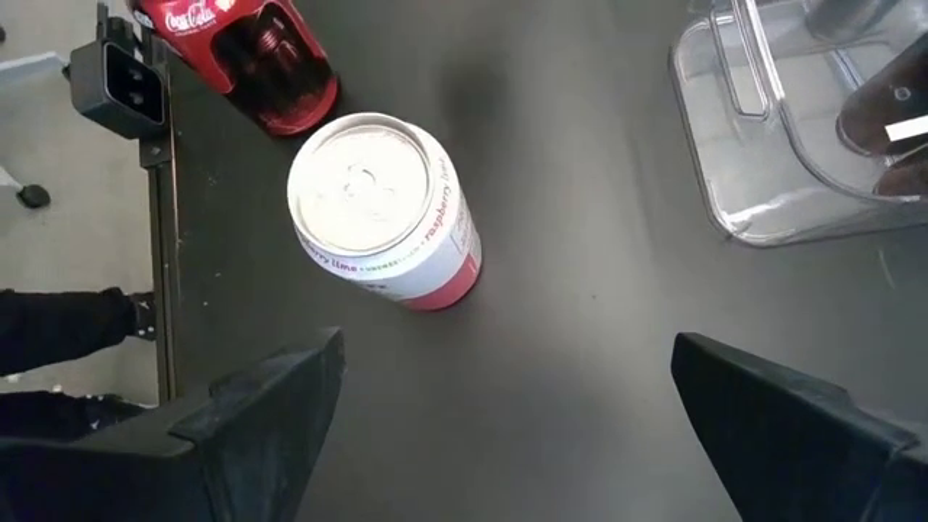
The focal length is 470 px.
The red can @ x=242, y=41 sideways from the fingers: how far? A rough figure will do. Left 12 cm
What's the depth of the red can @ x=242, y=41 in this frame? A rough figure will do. 23 cm
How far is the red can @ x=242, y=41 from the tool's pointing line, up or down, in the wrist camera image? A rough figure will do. Up 8 cm
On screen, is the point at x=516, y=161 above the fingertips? Yes
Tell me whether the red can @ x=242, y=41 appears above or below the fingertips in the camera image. Above
